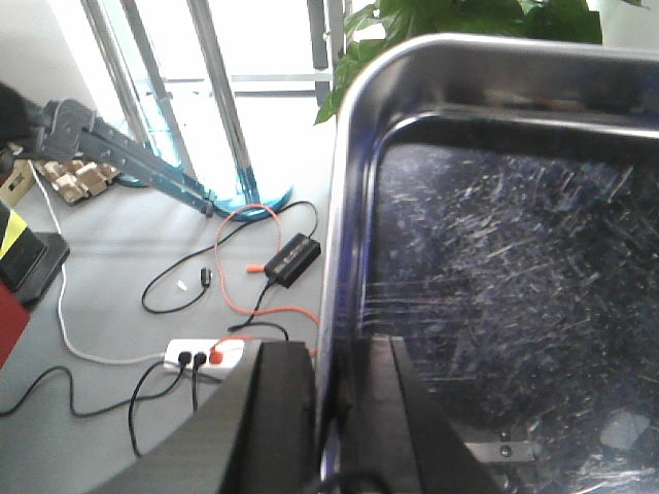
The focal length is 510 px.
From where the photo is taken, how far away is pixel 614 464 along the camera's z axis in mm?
157

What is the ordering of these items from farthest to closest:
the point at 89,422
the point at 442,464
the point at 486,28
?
the point at 89,422
the point at 486,28
the point at 442,464

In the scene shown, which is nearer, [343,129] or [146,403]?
[343,129]

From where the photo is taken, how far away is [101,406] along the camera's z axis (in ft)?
4.016

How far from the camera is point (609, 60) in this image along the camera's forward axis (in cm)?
18.3

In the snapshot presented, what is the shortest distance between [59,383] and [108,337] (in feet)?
0.509

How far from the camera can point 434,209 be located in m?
0.196

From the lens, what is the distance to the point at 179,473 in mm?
70

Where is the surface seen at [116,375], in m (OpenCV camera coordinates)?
(-0.498, 0.375, 1.277)

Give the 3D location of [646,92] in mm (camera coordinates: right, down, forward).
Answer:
(123, -50, 192)

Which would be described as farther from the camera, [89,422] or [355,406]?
[89,422]

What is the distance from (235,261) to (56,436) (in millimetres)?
620

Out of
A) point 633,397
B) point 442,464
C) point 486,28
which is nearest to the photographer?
point 442,464

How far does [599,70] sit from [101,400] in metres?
1.310

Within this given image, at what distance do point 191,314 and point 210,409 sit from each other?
1.356 m

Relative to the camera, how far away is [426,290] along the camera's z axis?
182mm

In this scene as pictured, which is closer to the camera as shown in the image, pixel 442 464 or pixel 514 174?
pixel 442 464

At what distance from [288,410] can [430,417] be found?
0.084ft

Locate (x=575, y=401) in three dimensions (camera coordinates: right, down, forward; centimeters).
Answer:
(8.4, 5.8, 16.8)

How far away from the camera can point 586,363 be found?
0.174 metres

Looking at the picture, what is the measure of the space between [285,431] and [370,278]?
99 millimetres

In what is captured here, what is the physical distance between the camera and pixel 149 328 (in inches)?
54.09

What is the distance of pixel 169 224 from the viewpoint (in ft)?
5.563
